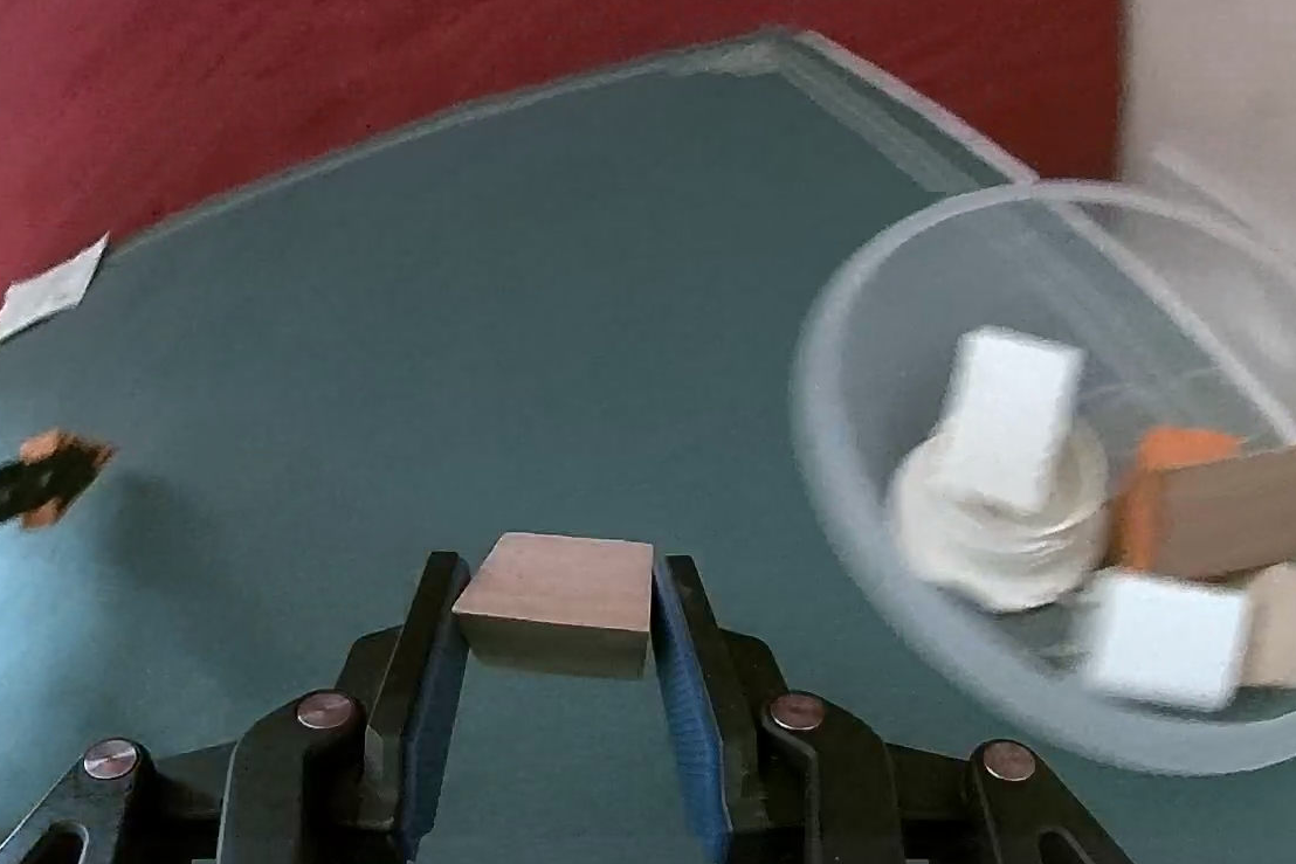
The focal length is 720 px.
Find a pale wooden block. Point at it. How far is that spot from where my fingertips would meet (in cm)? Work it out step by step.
Where the fingertips would meet: pixel (561, 582), depth ≈ 12.9 cm
Pale wooden block: pixel (550, 603), depth ≈ 10.8 cm
Ahead = object depth - fingertip depth = 10.8 - 12.9 = -2.1 cm
Right of the fingertips ≈ -0.2 cm
Down from the fingertips ≈ -0.2 cm
Total distance = √(ahead² + right² + down²) = √((-2.1)² + (-0.2)² + (-0.2)²) = 2.1 cm
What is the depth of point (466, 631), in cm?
10.7
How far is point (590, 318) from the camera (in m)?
0.302
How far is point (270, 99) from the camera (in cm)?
57.4
